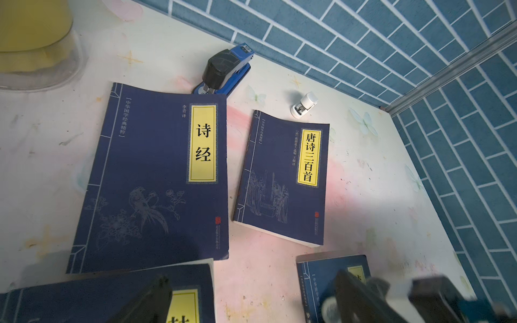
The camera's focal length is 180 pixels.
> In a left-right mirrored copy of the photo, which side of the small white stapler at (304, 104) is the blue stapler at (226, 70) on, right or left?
right
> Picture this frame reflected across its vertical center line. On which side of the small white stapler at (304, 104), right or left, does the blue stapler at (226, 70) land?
right
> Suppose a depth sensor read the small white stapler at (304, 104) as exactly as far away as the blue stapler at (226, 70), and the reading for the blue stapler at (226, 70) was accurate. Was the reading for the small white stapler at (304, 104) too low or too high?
too low
